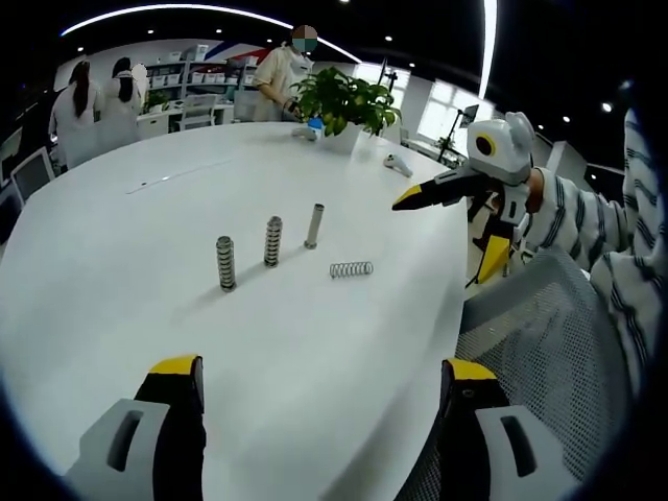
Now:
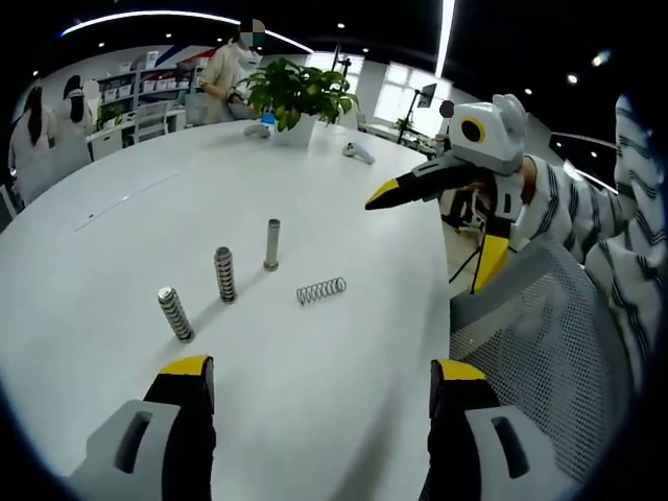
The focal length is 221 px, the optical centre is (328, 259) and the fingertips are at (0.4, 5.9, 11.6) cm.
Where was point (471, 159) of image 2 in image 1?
[484, 170]
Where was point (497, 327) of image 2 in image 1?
[506, 330]
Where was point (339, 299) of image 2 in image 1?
[365, 280]
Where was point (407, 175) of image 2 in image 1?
[429, 182]
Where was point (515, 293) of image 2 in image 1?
[524, 298]
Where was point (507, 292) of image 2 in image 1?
[516, 297]
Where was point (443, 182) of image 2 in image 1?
[460, 190]
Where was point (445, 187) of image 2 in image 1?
[462, 194]
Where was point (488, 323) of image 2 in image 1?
[498, 325]
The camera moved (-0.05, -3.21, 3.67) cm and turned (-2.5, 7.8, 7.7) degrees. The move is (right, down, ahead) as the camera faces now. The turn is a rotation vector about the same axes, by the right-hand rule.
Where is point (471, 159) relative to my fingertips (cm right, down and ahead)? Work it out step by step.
In image 1: (484, 170)
Lens distortion: too large to triangulate
Depth by eye ≈ 18.0 cm
Right of the camera ≈ 15.1 cm
Down from the camera ≈ -10.7 cm
Offset = (right, down, depth) - fingertips = (15.1, -10.7, 18.0) - (0.4, 5.9, 11.6) = (14.7, -16.6, 6.4) cm
Between the fingers? no
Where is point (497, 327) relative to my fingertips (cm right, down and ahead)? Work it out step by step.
In image 1: (506, 330)
Lens distortion: too large to triangulate
Depth by eye ≈ 19.9 cm
Right of the camera ≈ 20.2 cm
Down from the camera ≈ 8.1 cm
Offset = (right, down, depth) - fingertips = (20.2, 8.1, 19.9) - (0.4, 5.9, 11.6) = (19.8, 2.2, 8.3) cm
Between the fingers? no
